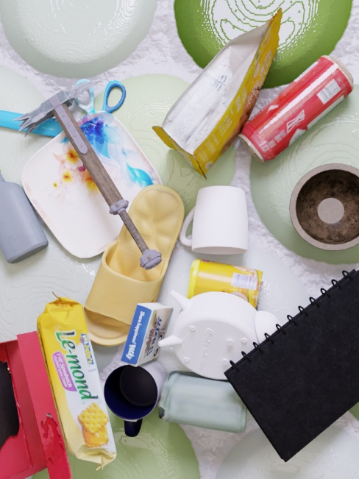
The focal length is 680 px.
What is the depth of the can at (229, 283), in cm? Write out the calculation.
Endpoints: (189, 277), (260, 288)
Real size: about 10.4 cm
Apparent size = sqrt((260 - 189)^2 + (288 - 277)^2) = 72 px
Depth = focal length * real size / apparent size = 680 * 10.4 / 72 = 98.2 cm
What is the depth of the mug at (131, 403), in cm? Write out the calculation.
Endpoints: (131, 365), (131, 437)
Real size: about 10.6 cm
Apparent size = 437 - 365 = 72 px
Depth = focal length * real size / apparent size = 680 * 10.6 / 72 = 100.1 cm
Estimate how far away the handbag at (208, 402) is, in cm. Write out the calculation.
Endpoints: (160, 396), (248, 412)
Real size: about 12.8 cm
Apparent size = sqrt((248 - 160)^2 + (412 - 396)^2) = 89 px
Depth = focal length * real size / apparent size = 680 * 12.8 / 89 = 97.8 cm
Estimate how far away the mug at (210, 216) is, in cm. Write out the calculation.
Endpoints: (213, 185), (213, 254)
Real size: about 10.1 cm
Apparent size = 254 - 185 = 69 px
Depth = focal length * real size / apparent size = 680 * 10.1 / 69 = 99.5 cm
